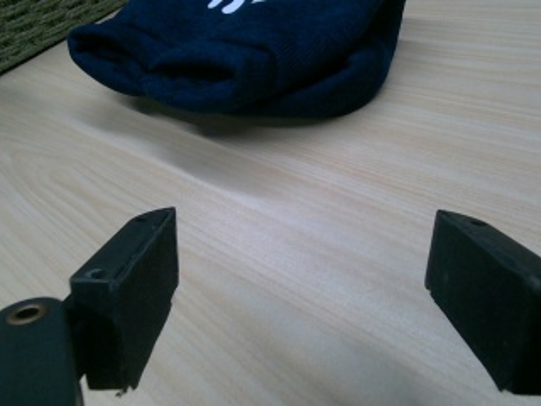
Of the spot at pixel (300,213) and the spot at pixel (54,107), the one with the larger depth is the spot at pixel (54,107).
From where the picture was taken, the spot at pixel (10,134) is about 27 cm away.
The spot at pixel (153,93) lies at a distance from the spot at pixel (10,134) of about 15 cm.
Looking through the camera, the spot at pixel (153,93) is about 21 cm away.
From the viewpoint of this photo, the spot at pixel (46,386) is 5 cm away.
